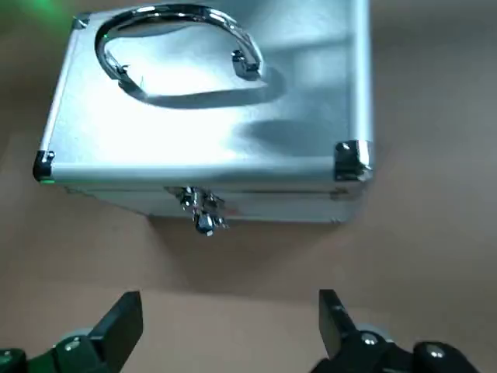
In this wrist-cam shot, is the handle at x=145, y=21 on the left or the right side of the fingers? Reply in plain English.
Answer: The answer is left.
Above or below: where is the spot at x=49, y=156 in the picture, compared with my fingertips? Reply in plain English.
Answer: In the picture, the spot at x=49, y=156 is above the fingertips.
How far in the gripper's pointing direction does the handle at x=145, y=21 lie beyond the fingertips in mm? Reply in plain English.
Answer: 47 millimetres forward.
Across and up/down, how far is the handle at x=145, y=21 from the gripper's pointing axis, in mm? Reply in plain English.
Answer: It's 56 millimetres left and 153 millimetres up in the gripper's frame.
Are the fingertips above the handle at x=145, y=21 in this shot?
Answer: No.
